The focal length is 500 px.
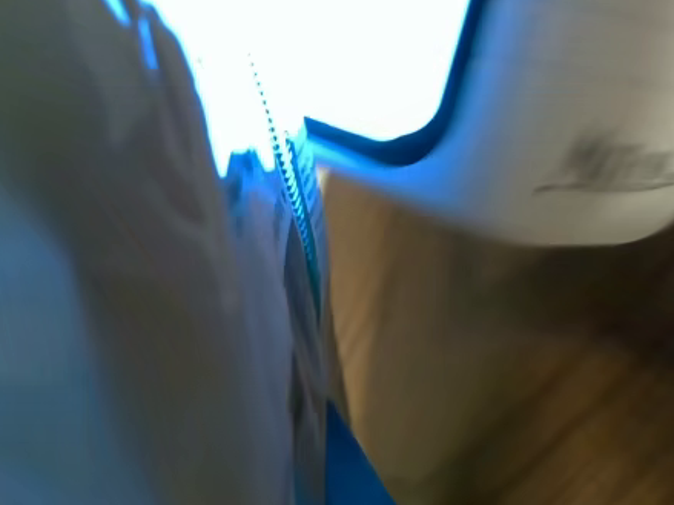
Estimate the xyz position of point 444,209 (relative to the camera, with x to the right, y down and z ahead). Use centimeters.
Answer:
(2.2, -0.9, 10.6)

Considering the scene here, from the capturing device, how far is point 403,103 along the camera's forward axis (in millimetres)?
105

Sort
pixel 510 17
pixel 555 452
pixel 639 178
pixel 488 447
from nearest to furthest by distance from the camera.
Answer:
pixel 510 17, pixel 639 178, pixel 555 452, pixel 488 447

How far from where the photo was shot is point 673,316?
0.431 ft

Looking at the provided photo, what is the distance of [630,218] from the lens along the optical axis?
114 millimetres

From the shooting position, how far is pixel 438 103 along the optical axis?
0.100m

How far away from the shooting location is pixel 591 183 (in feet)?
0.338

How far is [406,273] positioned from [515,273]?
52 millimetres

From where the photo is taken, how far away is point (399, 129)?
0.106m

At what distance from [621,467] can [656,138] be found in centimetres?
9.3

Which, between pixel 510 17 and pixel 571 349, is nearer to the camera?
pixel 510 17

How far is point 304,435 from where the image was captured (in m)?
0.075

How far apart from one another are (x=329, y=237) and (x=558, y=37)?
0.576 feet

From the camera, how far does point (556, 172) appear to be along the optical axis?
9.9cm

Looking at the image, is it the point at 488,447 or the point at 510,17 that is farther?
the point at 488,447

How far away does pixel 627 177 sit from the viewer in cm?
10.6

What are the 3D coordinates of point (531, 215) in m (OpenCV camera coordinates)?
(0.038, -0.007, 0.103)

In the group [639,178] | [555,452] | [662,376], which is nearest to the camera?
[639,178]

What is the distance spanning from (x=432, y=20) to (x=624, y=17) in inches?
1.24

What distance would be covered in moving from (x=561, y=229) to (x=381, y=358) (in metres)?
0.137

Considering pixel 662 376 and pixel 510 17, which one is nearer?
pixel 510 17

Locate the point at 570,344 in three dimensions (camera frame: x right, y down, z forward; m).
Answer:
(0.069, 0.027, 0.154)

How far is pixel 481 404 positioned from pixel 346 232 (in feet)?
0.324
